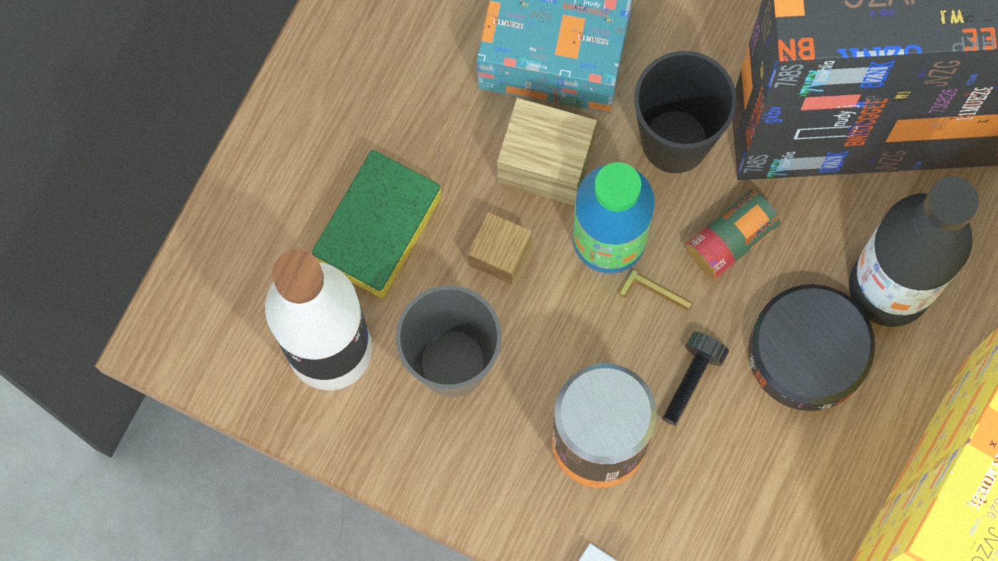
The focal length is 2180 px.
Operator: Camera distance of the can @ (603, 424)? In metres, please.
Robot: around 1.4 metres
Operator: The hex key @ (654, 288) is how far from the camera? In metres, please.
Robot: around 1.5 metres
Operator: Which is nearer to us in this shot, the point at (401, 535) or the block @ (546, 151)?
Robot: the block @ (546, 151)
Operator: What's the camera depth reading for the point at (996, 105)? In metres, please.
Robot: around 1.4 metres
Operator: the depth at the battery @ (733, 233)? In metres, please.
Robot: around 1.5 metres
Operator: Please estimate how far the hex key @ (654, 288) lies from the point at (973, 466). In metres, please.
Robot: around 0.4 metres
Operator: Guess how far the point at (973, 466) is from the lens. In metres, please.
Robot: around 1.2 metres
